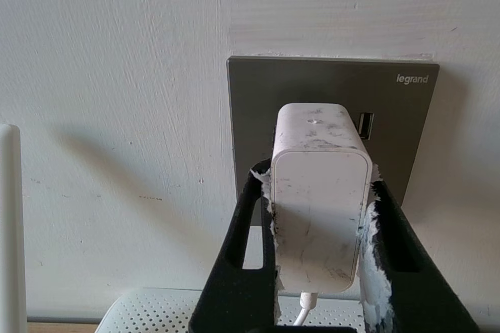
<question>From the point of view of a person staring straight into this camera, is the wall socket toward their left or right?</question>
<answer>Left</answer>
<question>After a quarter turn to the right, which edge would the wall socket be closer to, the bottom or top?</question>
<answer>Bottom</answer>
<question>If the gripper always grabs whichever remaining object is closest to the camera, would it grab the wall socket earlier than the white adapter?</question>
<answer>No</answer>
